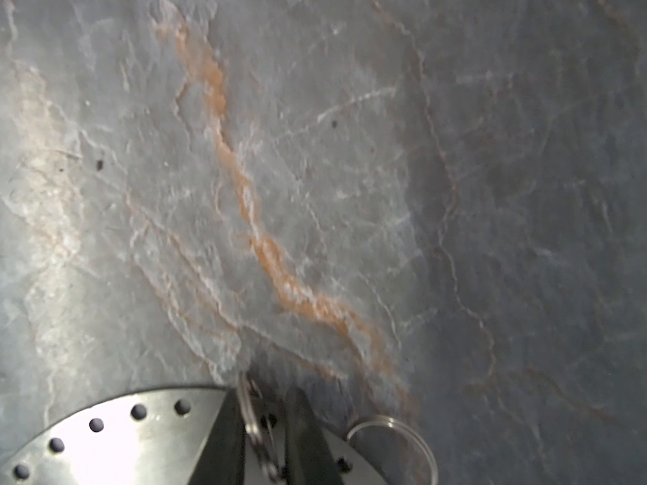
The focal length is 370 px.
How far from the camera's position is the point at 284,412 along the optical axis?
0.343 ft

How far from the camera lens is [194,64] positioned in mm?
86

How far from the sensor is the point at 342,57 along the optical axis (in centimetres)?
9.3

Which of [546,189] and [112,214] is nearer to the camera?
[112,214]

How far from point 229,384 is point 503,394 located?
76 millimetres

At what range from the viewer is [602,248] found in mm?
117

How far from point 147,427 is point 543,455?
0.362 feet

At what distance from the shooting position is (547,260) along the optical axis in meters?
0.115

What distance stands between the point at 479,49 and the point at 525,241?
0.050m

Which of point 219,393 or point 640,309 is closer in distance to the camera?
point 219,393

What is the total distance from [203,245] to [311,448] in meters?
0.049

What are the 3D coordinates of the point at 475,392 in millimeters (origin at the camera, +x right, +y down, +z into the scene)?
(40, 38, 117)

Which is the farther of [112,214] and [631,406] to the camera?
[631,406]

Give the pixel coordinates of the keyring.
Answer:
(433, 471)

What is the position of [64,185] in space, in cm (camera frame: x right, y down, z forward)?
(-6.5, -1.3, 8.4)

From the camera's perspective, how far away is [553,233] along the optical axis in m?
0.114

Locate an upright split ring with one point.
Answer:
(259, 432)

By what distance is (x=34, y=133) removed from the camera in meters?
0.080

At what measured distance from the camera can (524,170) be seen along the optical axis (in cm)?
10.9
